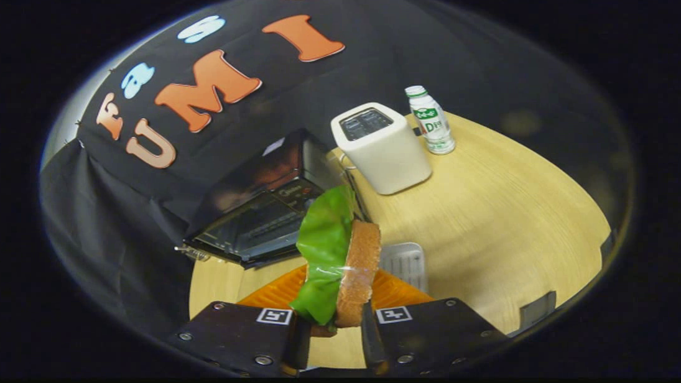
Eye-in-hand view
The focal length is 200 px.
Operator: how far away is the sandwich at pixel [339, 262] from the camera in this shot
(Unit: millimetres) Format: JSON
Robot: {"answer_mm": 100}
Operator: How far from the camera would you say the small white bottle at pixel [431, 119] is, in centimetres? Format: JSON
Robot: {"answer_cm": 32.1}
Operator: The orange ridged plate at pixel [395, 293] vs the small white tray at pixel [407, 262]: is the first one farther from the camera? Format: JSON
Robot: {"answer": false}
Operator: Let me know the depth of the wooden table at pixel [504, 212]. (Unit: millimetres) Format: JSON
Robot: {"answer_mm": 230}
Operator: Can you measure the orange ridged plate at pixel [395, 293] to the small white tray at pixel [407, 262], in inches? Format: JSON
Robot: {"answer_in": 7.5}
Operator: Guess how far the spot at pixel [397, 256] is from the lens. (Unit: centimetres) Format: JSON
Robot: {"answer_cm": 27.5}
